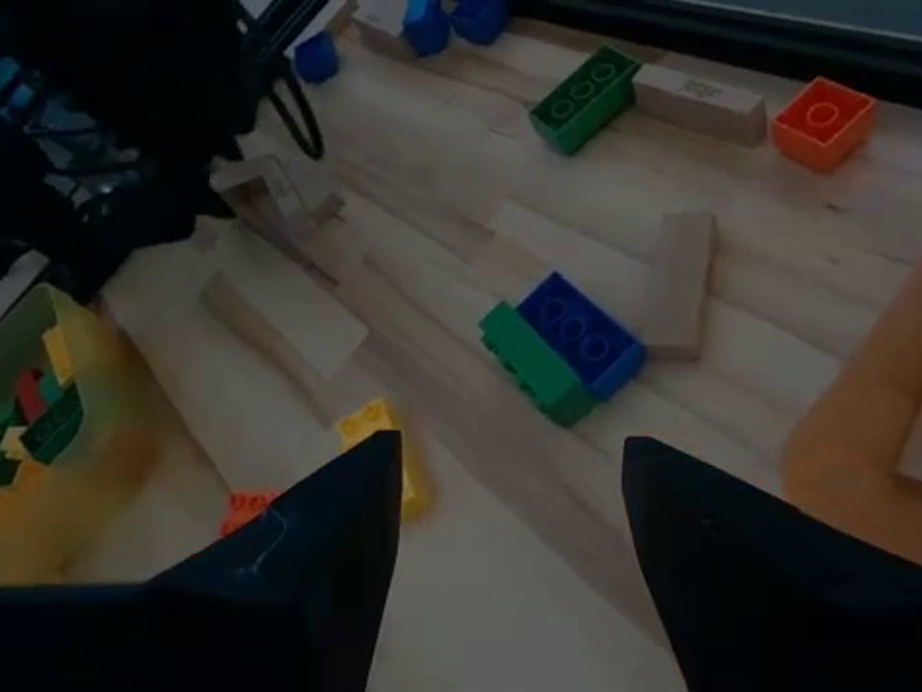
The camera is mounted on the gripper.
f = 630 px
Seen from the wrist camera, should the robot steer its gripper left or right to retreat from the Jenga block at pixel (671, 320)? Left
If the image is read out row by row starting from the top, is the Jenga block at pixel (671, 320) reached after the green brick at pixel (594, 95)? Yes
Which of the Jenga block at pixel (671, 320) or the green brick at pixel (594, 95) leaves more empty space between itself and the bottom of the image? The green brick
